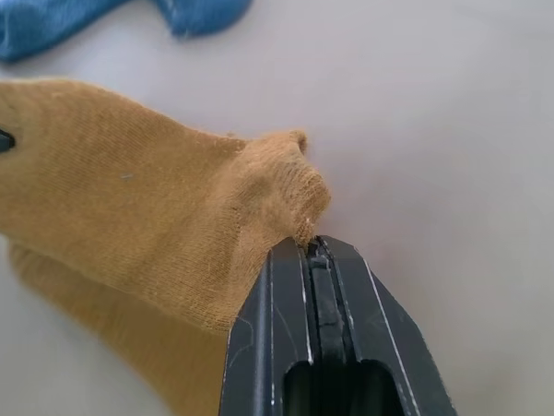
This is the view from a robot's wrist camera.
Input: Is the distance from the camera to the surface at [212, 279] smaller than the distance from the camera to the surface at [213, 163]? Answer yes or no.
Output: yes
Input: What's the depth of the surface at [66, 112] in this frame? A rough figure will do.
Output: 5 inches
Input: In terms of distance to the camera, which is greater: the surface at [279, 286] or the surface at [176, 350]?
Output: the surface at [176, 350]
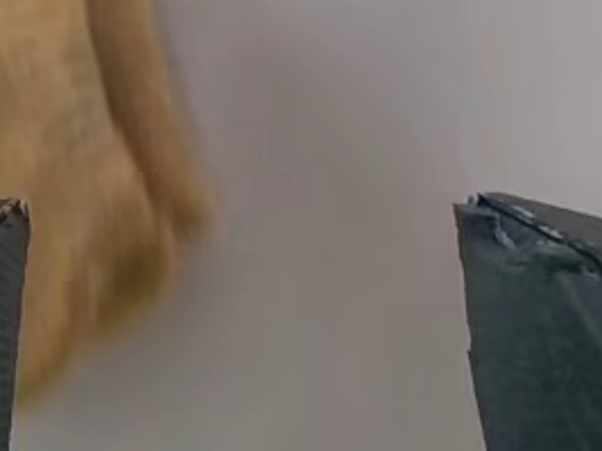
Input: Is the distance from the camera to the surface at [44, 189] smaller than the distance from the camera to the surface at [492, 436]? Answer yes or no.
Output: no
Input: What's the depth of the surface at [75, 245] in this frame? A rough figure will do.
Output: 5 inches
